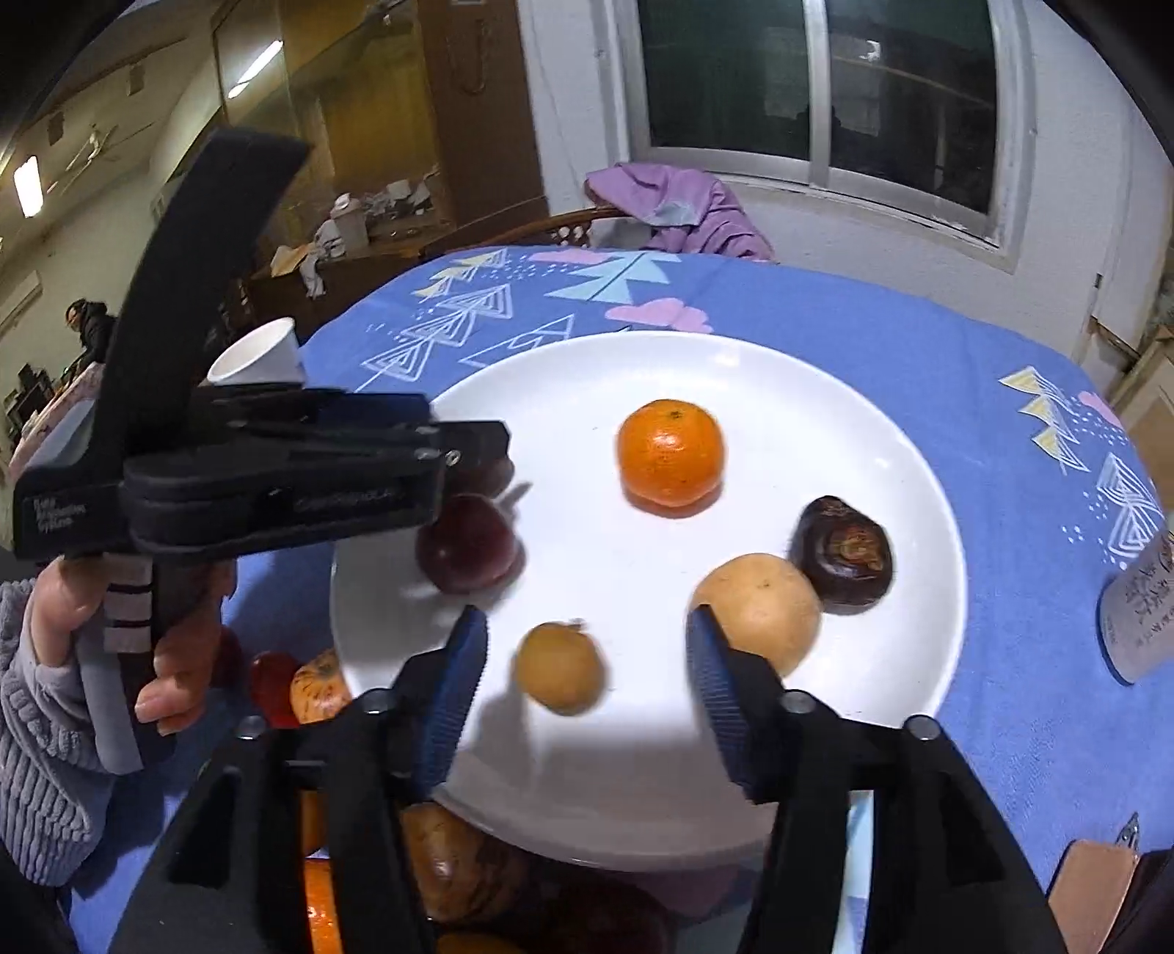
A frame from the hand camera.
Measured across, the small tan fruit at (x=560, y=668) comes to 3.0 cm.
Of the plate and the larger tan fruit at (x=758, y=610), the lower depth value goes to the larger tan fruit.
